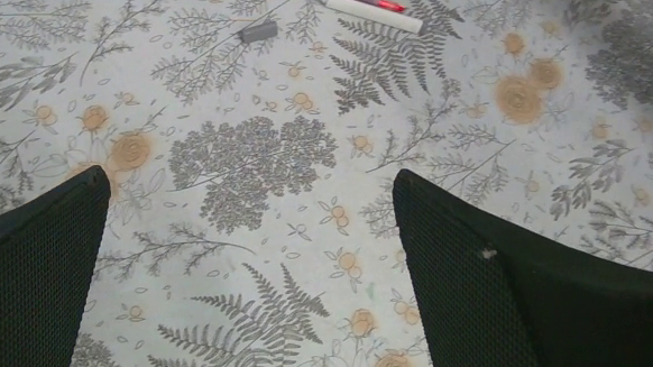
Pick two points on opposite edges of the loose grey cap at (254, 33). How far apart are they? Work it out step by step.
True size ≈ 3.1 cm
Opposite edges: (241, 38), (276, 27)
Size in the image = sqrt((276 - 241)^2 + (38 - 27)^2) = 37 px
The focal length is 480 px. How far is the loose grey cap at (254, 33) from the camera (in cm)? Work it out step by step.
Depth = focal length * true size / size in the image = 480 * 3.1 / 37 = 40.2 cm
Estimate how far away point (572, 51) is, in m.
0.448
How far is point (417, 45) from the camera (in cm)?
42.9
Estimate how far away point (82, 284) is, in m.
0.127
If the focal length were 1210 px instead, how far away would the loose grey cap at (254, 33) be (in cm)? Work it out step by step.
Depth = focal length * true size / size in the image = 1210 * 3.1 / 37 = 101.4 cm
